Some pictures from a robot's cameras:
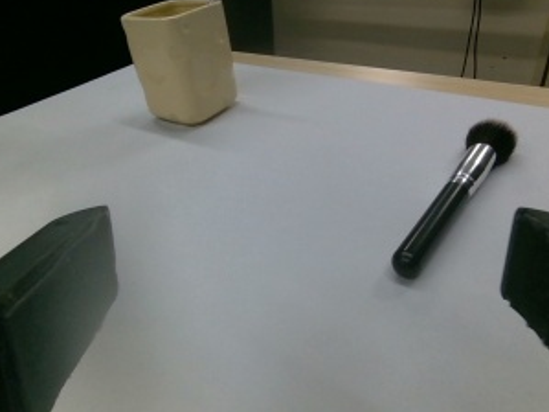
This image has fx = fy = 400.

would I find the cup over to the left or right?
left

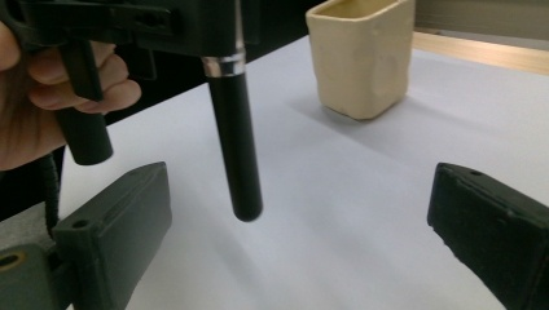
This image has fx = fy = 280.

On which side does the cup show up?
right

